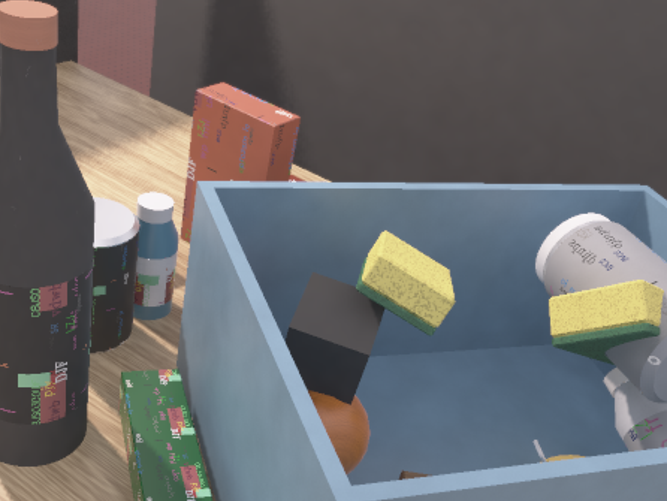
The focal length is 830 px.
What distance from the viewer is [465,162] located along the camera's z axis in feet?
3.71

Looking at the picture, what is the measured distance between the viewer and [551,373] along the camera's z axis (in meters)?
0.76

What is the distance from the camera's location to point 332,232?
64.1 cm

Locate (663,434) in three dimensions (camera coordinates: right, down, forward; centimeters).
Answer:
(23.3, 13.1, 59.2)

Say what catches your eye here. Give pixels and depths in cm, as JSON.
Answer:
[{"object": "cube", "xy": [332, 337], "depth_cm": 52.8}, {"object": "bottle", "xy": [156, 256], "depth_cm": 68.3}]

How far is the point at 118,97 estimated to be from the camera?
1120 mm

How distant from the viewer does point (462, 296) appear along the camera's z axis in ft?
2.38

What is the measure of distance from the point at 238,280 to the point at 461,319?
304mm

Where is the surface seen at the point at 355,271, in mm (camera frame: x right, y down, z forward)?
(17, 17, 670)

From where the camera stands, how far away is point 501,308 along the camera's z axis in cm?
75.1

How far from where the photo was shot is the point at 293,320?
20.89 inches

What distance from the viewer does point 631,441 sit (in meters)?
0.61
